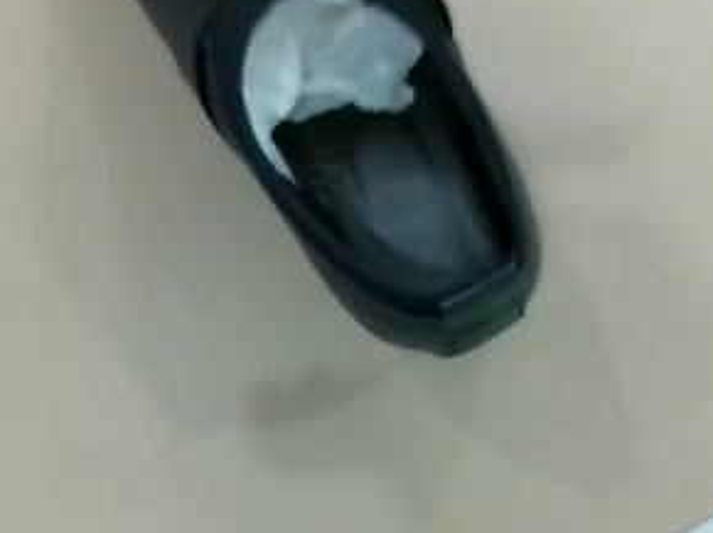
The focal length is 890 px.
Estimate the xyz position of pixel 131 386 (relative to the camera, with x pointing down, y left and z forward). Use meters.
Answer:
(0.046, 0.087, 0.337)

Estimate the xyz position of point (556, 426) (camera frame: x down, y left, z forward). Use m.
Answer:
(0.062, -0.079, 0.340)

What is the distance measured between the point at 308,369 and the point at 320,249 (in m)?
0.087

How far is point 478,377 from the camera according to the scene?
1.113ft

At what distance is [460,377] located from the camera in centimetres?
33.9

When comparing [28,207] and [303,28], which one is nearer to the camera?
[303,28]

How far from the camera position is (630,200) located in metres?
0.341

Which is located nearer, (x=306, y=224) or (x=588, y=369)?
(x=306, y=224)

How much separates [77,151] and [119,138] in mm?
17

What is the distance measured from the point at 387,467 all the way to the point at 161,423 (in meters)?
0.090

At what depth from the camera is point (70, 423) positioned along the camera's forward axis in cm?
33.7

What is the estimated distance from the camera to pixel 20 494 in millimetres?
336

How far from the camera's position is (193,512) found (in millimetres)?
337

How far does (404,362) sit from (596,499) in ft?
0.315

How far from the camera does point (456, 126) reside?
27.2 cm

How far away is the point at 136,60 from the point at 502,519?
0.231 meters

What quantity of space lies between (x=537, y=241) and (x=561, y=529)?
0.429 ft

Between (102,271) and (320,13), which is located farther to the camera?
(102,271)

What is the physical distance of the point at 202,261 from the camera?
13.30 inches

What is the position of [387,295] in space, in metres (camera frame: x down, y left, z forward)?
(0.008, -0.009, 0.259)

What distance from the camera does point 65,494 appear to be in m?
0.336
